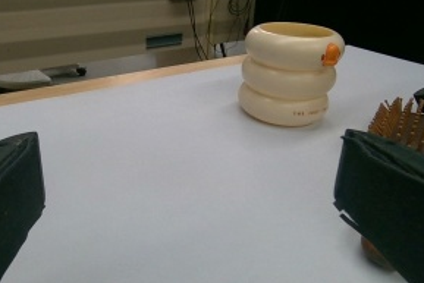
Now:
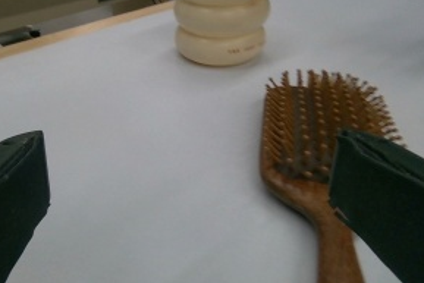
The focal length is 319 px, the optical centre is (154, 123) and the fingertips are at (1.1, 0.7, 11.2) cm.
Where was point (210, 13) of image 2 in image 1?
[278, 76]
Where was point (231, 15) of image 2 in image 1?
[298, 80]
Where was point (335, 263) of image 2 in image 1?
out of view
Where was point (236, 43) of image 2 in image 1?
[300, 106]
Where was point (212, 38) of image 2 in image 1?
[276, 99]
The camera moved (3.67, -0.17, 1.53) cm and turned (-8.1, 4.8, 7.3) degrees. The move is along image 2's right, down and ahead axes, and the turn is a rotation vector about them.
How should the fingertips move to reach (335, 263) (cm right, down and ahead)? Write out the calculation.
Same point in image 1: out of view, so can't triangulate
Estimated depth ≈ 14.6 cm
Right of the camera = (x − centre x) × depth ÷ focal length = (335 − 154) × 14.6 ÷ 319 = 8.3 cm
Down from the camera = (y − centre y) × depth ÷ focal length = (263 − 123) × 14.6 ÷ 319 = 6.4 cm
From the fingertips = (right, down, depth) − fingertips = (8.3, 6.4, 14.6) − (1.1, 0.7, 11.2) = (7.2, 5.7, 3.4) cm
Is that point where the fingertips would close? no
